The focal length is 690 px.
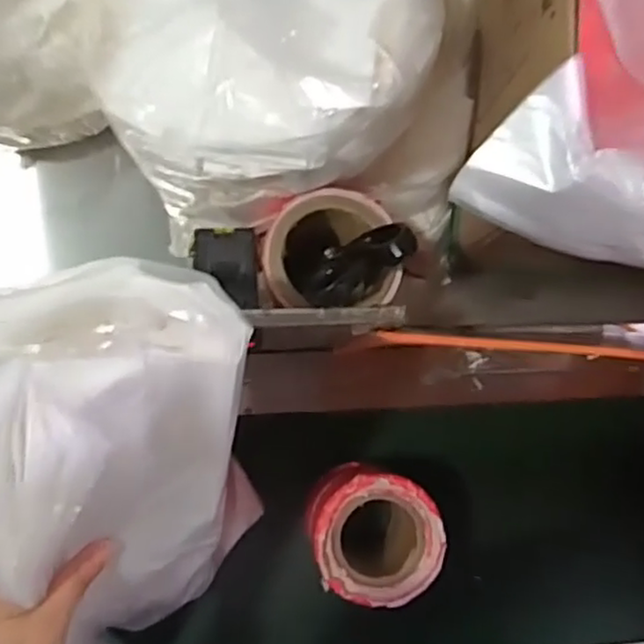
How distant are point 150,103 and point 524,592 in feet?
2.851

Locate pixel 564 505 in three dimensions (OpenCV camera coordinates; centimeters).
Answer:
(35.1, 26.3, 94.3)

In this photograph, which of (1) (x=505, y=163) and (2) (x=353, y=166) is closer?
(1) (x=505, y=163)

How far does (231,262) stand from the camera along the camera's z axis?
1.681ft

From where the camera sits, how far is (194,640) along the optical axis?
72.9 centimetres

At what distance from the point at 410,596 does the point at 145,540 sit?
29.3 centimetres

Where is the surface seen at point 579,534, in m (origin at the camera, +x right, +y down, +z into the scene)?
(0.370, 0.303, 0.934)

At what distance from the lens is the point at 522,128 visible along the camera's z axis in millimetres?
395

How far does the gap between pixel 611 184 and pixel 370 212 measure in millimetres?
191

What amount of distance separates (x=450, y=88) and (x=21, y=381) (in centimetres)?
44.0

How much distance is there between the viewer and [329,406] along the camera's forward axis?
0.792 metres

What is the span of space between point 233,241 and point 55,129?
0.201 meters

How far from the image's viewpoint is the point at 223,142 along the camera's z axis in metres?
0.480

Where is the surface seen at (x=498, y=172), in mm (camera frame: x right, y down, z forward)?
(108, -87, 407)

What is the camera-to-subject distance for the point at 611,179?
1.268 feet

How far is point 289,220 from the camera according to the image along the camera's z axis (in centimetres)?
51.3

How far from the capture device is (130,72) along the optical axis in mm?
471

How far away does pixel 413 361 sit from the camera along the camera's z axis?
78.9cm

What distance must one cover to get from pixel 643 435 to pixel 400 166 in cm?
49.5
